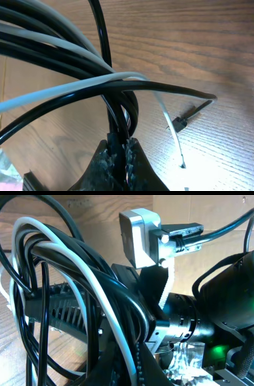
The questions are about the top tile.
> Estimate depth: the point at (199, 50). Give it in mm. Roughly is fine. Write numbers in words.
Two hundred twenty-nine millimetres
> Where along the depth axis is the loose black plug seen at (179, 122), counting from the camera in mm? Roughly is fine. Write numbers in words.
Two hundred forty-two millimetres
> How far do you reckon the loose black plug seen at (179, 122) is from the point at (126, 10) in mm? Roughly is fine. Write numbers in words.
Two hundred ten millimetres
